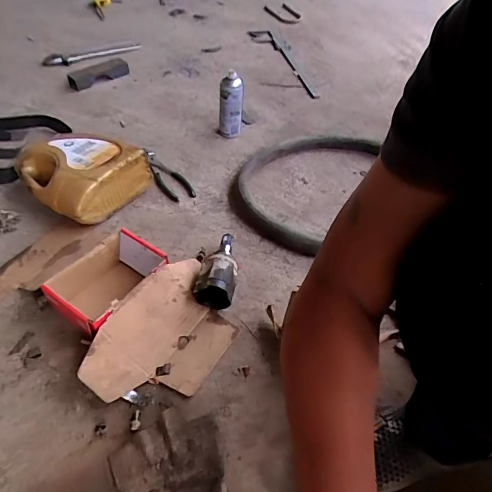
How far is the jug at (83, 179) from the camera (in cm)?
96.5
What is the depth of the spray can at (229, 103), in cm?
110.3
